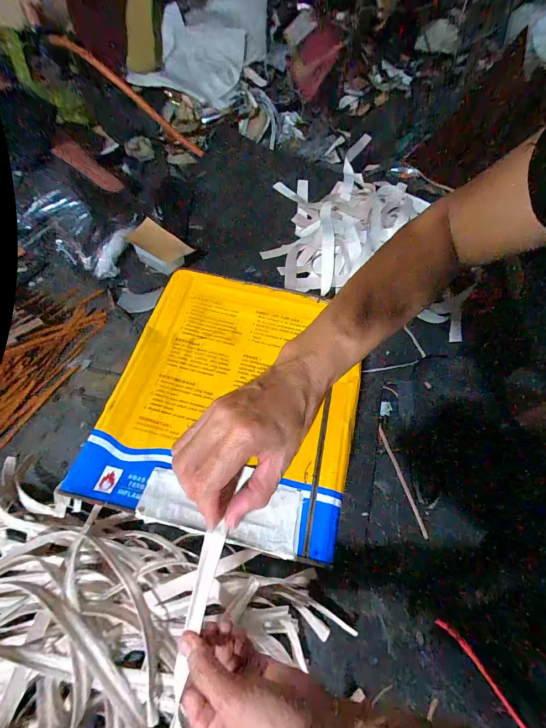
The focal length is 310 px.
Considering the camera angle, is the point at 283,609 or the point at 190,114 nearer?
the point at 283,609

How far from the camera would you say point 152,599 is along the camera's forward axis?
332 mm

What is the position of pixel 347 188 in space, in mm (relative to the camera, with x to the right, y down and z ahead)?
(197, -465, 816)

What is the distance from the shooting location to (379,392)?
56.9cm

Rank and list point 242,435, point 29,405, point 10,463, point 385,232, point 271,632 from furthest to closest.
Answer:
point 385,232 > point 29,405 > point 10,463 > point 271,632 > point 242,435

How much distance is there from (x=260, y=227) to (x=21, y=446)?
2.252ft

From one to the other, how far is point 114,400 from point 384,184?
2.783 ft

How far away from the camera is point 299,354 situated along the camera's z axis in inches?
10.63

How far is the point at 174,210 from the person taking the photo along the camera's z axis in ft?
2.780

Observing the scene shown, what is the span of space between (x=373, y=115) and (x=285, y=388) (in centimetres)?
121.1

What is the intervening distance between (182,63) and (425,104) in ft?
2.666

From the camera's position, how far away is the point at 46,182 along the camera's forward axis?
26.10 inches

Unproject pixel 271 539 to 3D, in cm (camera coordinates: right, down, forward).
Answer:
(-0.1, 13.4, 23.5)

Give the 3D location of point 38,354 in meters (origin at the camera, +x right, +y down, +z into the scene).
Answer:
(-0.463, -0.018, 0.610)

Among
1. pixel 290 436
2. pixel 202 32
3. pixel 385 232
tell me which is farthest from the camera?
pixel 202 32

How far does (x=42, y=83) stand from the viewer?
756mm

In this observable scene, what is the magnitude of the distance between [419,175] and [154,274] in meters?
0.759

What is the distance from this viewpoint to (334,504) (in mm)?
252

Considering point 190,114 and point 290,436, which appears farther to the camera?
point 190,114

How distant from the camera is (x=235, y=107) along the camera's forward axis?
963 mm

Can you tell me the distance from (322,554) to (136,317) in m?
0.600

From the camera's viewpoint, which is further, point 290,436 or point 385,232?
point 385,232

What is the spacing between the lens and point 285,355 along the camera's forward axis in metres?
0.275
